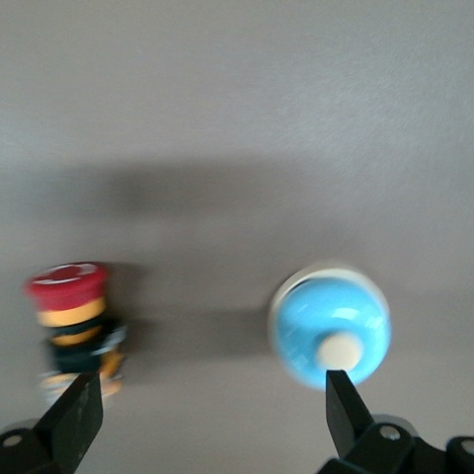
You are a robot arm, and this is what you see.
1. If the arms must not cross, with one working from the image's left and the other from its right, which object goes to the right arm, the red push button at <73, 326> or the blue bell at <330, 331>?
the blue bell
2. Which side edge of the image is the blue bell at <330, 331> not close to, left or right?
left
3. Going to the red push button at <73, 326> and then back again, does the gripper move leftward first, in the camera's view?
yes
